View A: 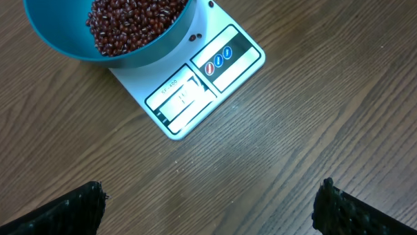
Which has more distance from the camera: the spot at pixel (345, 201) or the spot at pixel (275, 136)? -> spot at pixel (275, 136)
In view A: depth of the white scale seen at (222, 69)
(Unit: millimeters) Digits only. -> 265
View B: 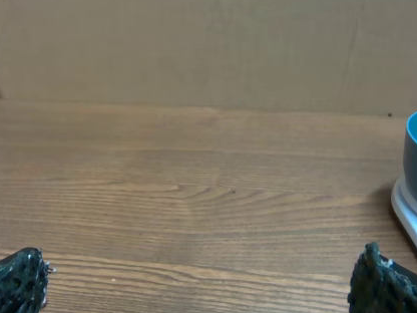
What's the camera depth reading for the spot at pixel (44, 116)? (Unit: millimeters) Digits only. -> 587
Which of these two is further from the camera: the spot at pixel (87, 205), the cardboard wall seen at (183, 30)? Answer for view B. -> cardboard wall seen at (183, 30)
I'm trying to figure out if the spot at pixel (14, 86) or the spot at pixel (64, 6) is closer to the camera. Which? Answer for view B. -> spot at pixel (64, 6)
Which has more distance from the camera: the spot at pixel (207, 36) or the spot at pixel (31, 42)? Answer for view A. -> spot at pixel (31, 42)
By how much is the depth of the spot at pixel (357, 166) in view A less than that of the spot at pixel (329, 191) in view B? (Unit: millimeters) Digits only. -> 146
